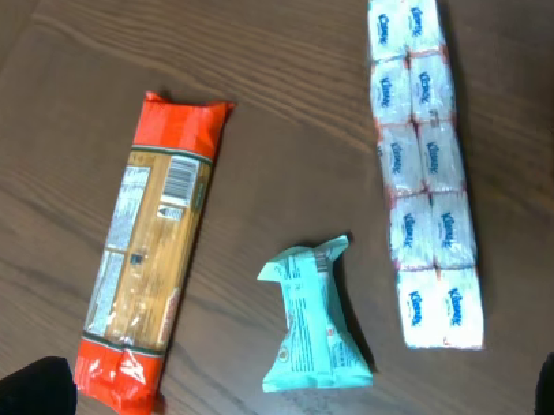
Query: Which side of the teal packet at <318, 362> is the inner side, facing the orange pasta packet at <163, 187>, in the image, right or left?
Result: left
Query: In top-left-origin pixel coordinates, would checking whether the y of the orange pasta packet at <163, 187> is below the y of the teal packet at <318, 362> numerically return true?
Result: yes
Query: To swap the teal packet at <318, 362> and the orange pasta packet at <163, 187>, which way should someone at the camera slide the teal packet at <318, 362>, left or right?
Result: left
